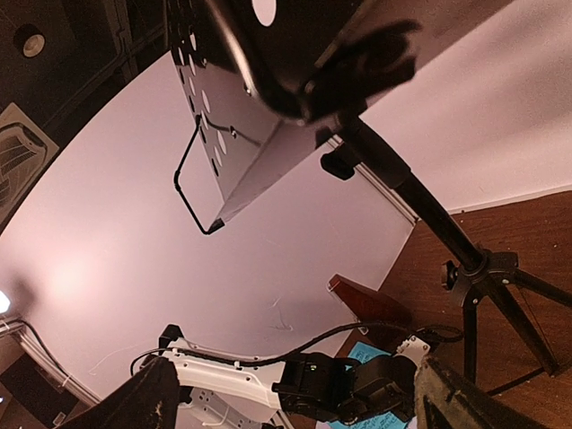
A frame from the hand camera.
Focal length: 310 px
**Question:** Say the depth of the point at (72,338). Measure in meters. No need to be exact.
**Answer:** 0.62 m from the camera.

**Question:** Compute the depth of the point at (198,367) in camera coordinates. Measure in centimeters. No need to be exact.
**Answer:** Close to 37 cm.

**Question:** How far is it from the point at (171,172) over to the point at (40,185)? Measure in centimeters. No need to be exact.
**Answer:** My estimate is 39 cm.

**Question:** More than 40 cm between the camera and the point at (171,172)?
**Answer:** Yes

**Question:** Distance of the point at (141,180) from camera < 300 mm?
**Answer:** No

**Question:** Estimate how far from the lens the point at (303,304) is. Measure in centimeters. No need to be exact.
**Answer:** Approximately 82 cm.

